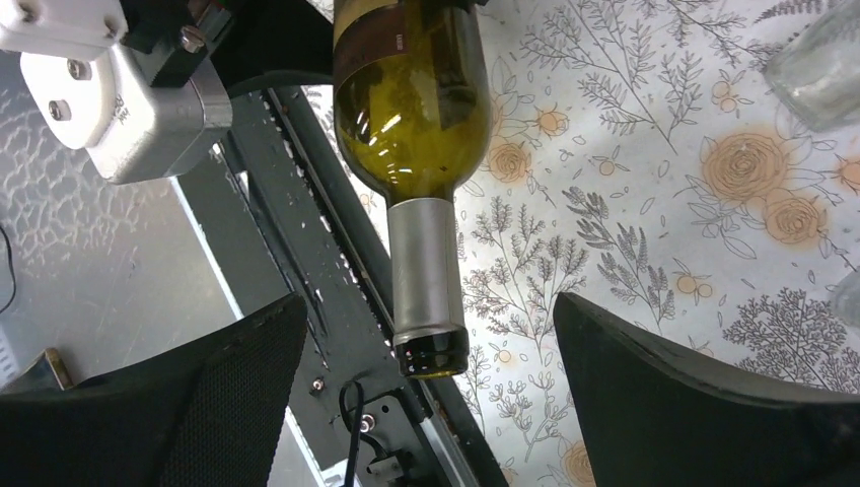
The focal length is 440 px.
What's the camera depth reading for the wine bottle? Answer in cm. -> 18 cm
